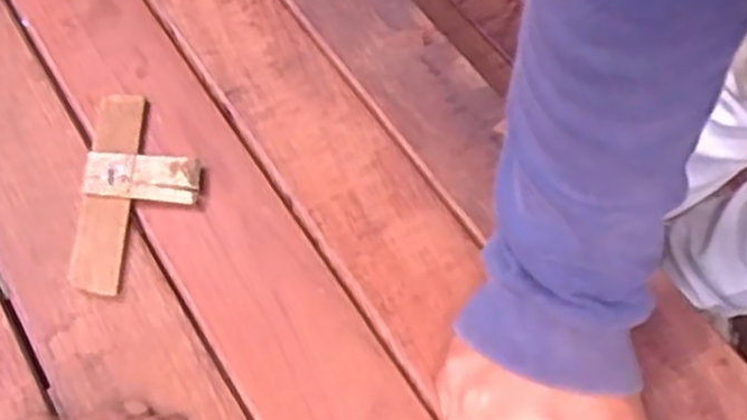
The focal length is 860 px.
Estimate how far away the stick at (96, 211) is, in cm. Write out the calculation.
Edge pixels: (122, 95), (92, 295)
Real size ≈ 13.2 cm
Size in the image = √((122 − 92)² + (295 − 95)²) = 202 px
Depth = focal length × real size ÷ size in the image = 860 × 13.2 ÷ 202 = 56.2 cm
